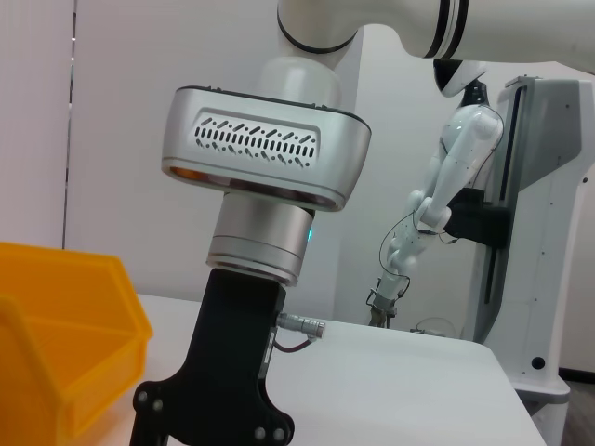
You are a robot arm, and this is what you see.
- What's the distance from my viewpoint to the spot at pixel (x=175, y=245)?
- 82 cm
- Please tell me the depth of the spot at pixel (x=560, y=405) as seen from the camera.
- 193 cm
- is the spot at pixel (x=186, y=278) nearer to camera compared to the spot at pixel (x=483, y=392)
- no
